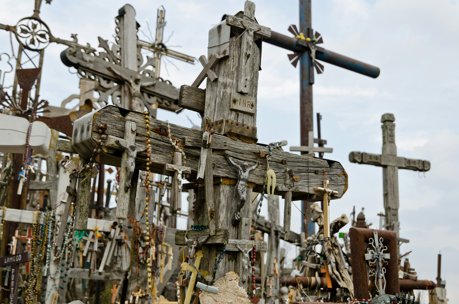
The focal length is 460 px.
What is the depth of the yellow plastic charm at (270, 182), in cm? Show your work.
Endpoints: (271, 169), (272, 194)
Physical span: about 23.5 cm
Span in the image = sqrt((272 - 271)^2 + (194 - 169)^2) = 25 px
Depth = focal length * physical span / span in the image = 460 * 23.5 / 25 = 432.4 cm
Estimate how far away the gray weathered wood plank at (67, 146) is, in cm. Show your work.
Endpoints: (55, 149), (76, 151)
Physical span: about 17.2 cm
Span in the image = sqrt((76 - 55)^2 + (151 - 149)^2) = 21 px
Depth = focal length * physical span / span in the image = 460 * 17.2 / 21 = 376.8 cm
